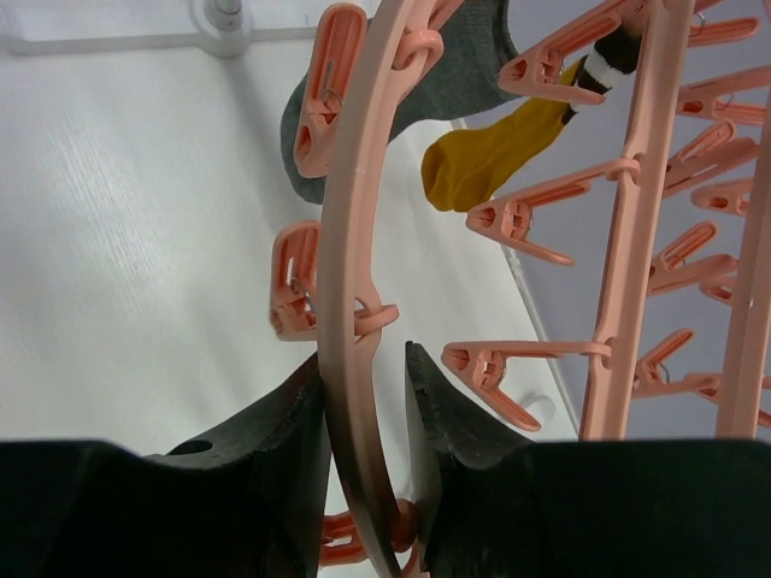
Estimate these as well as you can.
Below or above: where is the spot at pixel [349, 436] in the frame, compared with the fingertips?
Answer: Below
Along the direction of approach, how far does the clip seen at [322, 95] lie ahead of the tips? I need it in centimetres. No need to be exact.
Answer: About 6 cm
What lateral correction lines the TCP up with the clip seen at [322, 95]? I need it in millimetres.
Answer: Left by 15 mm
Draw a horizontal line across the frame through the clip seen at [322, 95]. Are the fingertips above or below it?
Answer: Below
